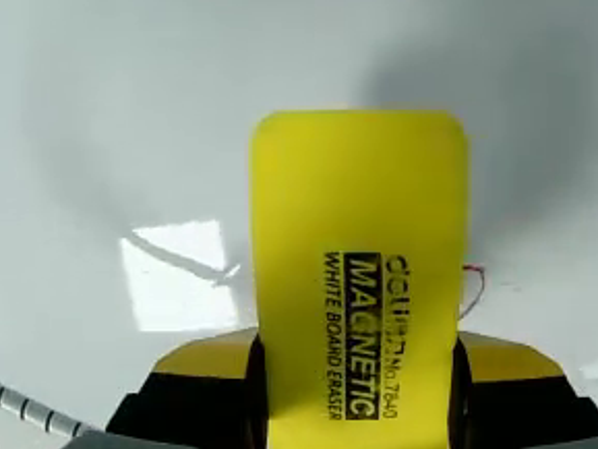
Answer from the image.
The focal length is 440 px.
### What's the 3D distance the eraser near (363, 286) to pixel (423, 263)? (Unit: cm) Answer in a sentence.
It comes to 1.3cm.

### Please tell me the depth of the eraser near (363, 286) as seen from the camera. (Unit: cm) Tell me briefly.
About 9.1cm from the camera.

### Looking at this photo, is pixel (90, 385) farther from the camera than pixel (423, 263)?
Yes

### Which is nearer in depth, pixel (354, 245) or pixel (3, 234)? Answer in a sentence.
Pretty sure it's pixel (354, 245).

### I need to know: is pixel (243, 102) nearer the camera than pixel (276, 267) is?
No

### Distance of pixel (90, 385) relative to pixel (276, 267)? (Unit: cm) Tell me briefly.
Somewhere around 19.1cm.

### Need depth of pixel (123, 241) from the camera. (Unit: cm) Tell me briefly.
Somewhere near 20.1cm.

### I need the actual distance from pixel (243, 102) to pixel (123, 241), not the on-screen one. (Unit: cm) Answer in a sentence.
They're about 8.9cm apart.

